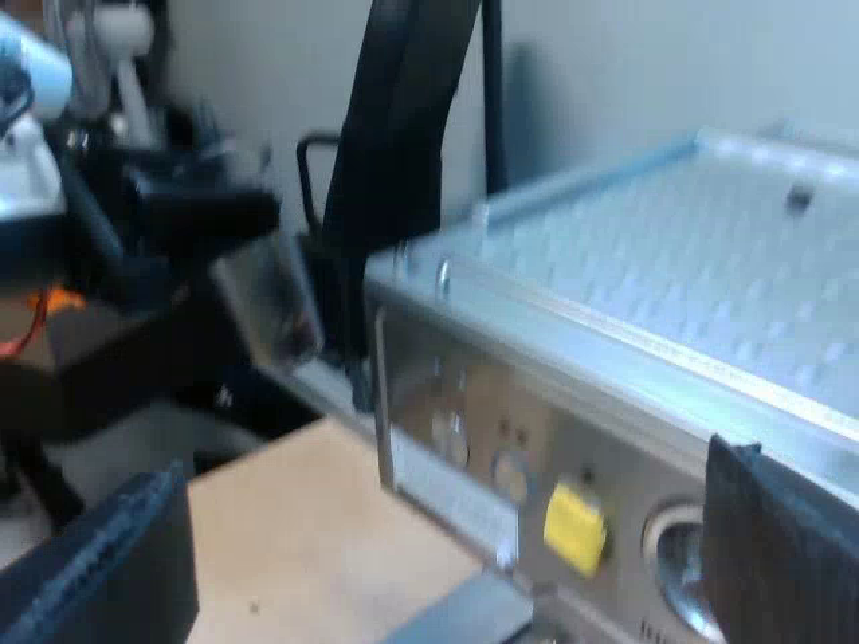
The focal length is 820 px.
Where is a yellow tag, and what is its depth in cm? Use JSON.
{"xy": [576, 523], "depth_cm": 24.0}
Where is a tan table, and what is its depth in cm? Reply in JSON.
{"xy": [310, 537], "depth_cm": 64.2}
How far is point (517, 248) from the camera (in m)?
0.31
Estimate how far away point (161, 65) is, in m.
2.68
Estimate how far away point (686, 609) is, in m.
0.23
